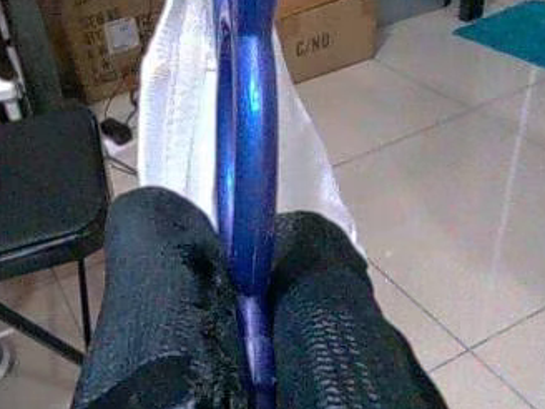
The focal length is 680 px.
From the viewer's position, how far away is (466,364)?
108.0 centimetres

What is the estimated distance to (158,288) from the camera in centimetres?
7.0

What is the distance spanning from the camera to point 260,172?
7.6 centimetres

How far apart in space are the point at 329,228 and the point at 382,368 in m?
0.030

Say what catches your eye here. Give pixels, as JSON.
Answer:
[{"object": "black chair", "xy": [45, 188]}, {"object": "blue hanger", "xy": [250, 95]}]

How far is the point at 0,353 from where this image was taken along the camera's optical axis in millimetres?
1149

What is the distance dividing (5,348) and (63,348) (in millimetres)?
260

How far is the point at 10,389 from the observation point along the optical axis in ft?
3.650

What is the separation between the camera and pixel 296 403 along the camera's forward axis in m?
0.065

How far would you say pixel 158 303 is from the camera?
68 mm

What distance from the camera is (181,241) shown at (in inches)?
3.12

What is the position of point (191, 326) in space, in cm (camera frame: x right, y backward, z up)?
(-0.8, -6.6, -1.2)

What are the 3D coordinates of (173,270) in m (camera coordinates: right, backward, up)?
(-0.011, -0.074, -0.007)

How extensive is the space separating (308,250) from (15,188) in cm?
98.5
